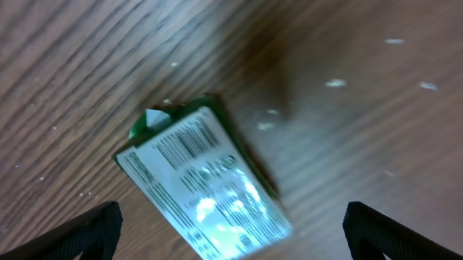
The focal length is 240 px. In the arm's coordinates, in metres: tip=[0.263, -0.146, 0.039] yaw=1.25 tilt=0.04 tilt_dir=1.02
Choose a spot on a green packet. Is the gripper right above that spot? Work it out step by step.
Green packet: at (184, 159)
Spot straight below the gripper: (227, 183)
Offset right in the picture ≈ -0.020 m
Offset up in the picture ≈ 0.013 m
Picture right, in the arm's axes = (cos(yaw), sin(yaw)) = (cos(1.25), sin(1.25)) = (0.315, 0.949)
Picture up, in the arm's axes = (-sin(yaw), cos(yaw)) = (-0.949, 0.315)
Move = offset right × picture right + offset up × picture up = -0.020 × (0.315, 0.949) + 0.013 × (-0.949, 0.315) = (-0.019, -0.015) m
Goal = tip + move = (0.263, -0.146) + (-0.019, -0.015) = (0.244, -0.161) m
Distance to move = √((-0.019)² + (-0.015)²) = 0.024 m
Lined up (within 0.02 m)? 0.024 ≥ 0.02, so no
